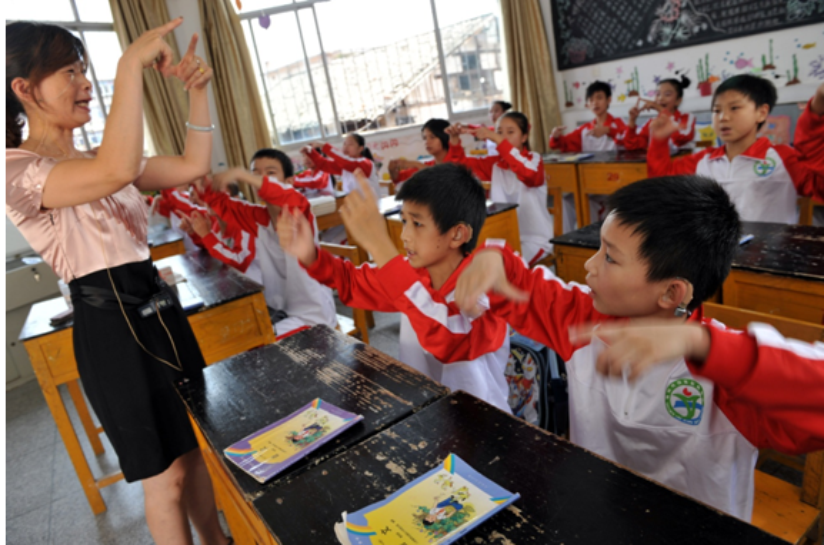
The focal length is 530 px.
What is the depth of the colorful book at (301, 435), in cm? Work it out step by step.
Opposite edges: (223, 452), (363, 416)
True span ≈ 25.2 cm
Span in pixels = √((363 - 223)² + (452 - 416)²) = 145 px
Depth = focal length · true span / span in pixels = 530 · 25.2 / 145 = 92.1 cm
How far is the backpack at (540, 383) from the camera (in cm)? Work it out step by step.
Opposite edges: (513, 330), (567, 437)
True span ≈ 36.7 cm
Span in pixels = √((567 - 513)² + (437 - 330)²) = 120 px
Depth = focal length · true span / span in pixels = 530 · 36.7 / 120 = 162.1 cm
